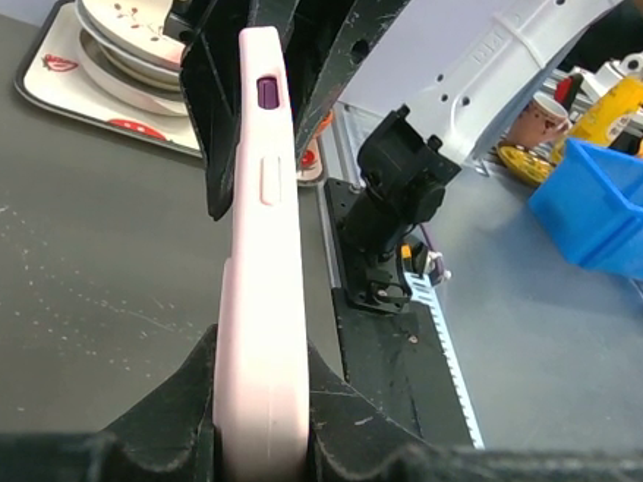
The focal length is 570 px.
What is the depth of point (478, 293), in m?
0.659
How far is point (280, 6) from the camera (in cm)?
20.7
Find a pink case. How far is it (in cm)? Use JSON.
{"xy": [262, 372], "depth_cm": 7.9}
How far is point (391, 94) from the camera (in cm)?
87.2
